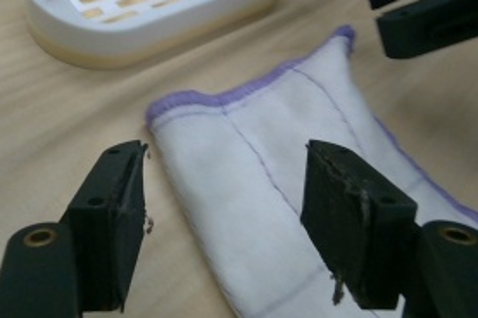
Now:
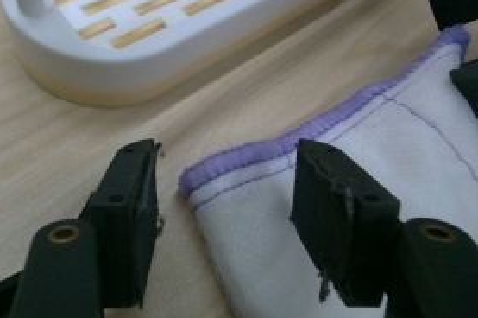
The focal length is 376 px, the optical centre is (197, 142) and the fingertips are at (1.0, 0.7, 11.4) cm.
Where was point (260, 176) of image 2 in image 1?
[201, 112]
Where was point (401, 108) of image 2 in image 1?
[302, 75]
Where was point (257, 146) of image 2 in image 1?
[200, 95]
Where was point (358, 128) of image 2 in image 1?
[273, 90]
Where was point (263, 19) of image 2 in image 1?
[210, 17]
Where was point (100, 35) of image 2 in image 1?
[93, 18]
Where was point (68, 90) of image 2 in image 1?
[66, 53]
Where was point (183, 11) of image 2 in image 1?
[152, 7]
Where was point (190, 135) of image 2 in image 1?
[153, 91]
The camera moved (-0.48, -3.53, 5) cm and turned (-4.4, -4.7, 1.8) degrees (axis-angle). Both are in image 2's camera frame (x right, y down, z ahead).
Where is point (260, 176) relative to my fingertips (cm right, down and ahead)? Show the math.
In image 1: (201, 112)
Lens distortion: small
Without the rotation = (201, 112) rotated by (4.4, 4.7, -1.8) degrees = (231, 82)
Shift in y = 82 - 176 = -94 px
Pixels from centre = 82 - 142 = -60 px
Depth = (focal length * move down - pixels from centre * move ahead) / shift = (376 * (-3.53) - (-60) * 5) / (-94) = (-1327.28 - (-300)) / (-94) = -1027.28 / (-94) = 10.9 cm
Right of the camera = (x - centre x) * depth / focal length = (260 - 197) * 10.9 / 376 = 1.8 cm
Down from the camera = (y - centre y) * depth / focal length = (176 - 142) * 10.9 / 376 = 1.0 cm
Offset = (right, down, depth) - fingertips = (1.8, 1.0, 10.9) - (1.0, 0.7, 11.4) = (0.8, 0.3, -0.5) cm
Would closing now pinch that exact spot? yes
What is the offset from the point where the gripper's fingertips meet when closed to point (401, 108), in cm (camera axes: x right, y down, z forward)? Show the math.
In image 1: (302, 75)
Lens distortion: small
Without the rotation = (302, 75) rotated by (4.4, 4.7, -1.8) degrees = (336, 39)
Shift in y = 39 - 108 = -69 px
Pixels from centre = 39 - 142 = -103 px
Depth = (focal length * move down - pixels from centre * move ahead) / shift = (376 * (-3.53) - (-103) * 5) / (-69) = (-1327.28 - (-515)) / (-69) = -812.28 / (-69) = 11.8 cm
Right of the camera = (x - centre x) * depth / focal length = (401 - 197) * 11.8 / 376 = 6.4 cm
Down from the camera = (y - centre y) * depth / focal length = (108 - 142) * 11.8 / 376 = -1.1 cm
Offset = (right, down, depth) - fingertips = (6.4, -1.1, 11.8) - (1.0, 0.7, 11.4) = (5.4, -1.8, 0.4) cm
Would closing now pinch that exact spot? no
